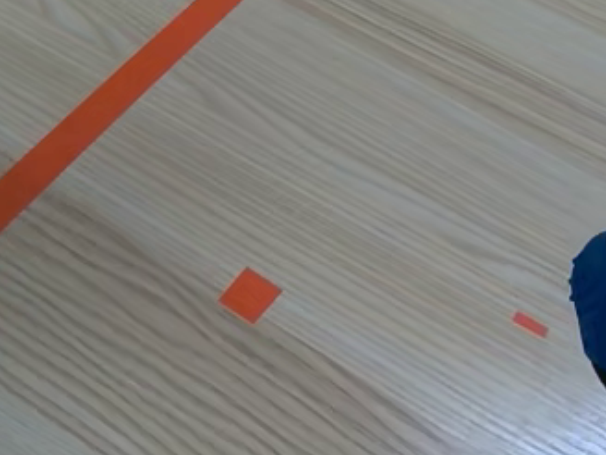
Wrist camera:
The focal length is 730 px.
Query: The spot at x=479, y=152 is how far from the camera?
Result: 0.350 m.
Query: The spot at x=309, y=78 is how far from the camera?
Result: 0.367 m.
Query: The spot at x=117, y=150 is how far from the camera?
Result: 0.339 m.
Query: The spot at x=150, y=36 is how far from the camera?
Result: 0.375 m.
Query: The spot at x=440, y=189 is how far from the camera?
Result: 0.338 m.
Query: The spot at x=285, y=113 is how far from the camera?
Result: 0.355 m.
Query: how far away is the spot at x=366, y=295 from the camera in this shot
Result: 0.309 m.
Query: Checking: how far is the spot at x=150, y=36 from the spot at x=309, y=78?
Result: 0.085 m.
